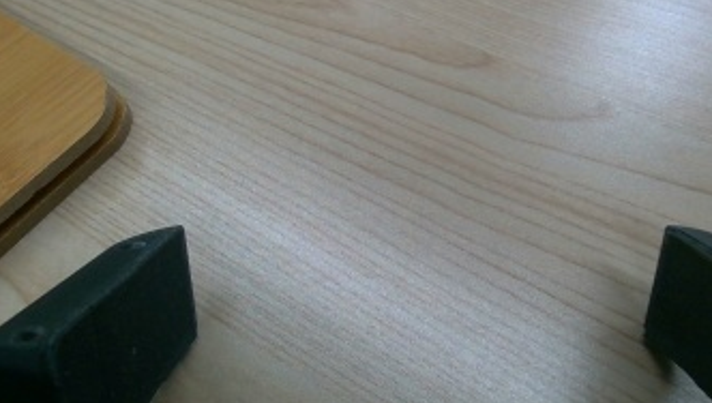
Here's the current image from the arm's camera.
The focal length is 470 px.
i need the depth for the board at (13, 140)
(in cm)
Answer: 11.2 centimetres
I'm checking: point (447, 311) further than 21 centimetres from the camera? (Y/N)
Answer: N
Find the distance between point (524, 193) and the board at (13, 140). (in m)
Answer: 0.119 metres
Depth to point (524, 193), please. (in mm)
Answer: 107 millimetres
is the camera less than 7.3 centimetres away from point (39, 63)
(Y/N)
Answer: N
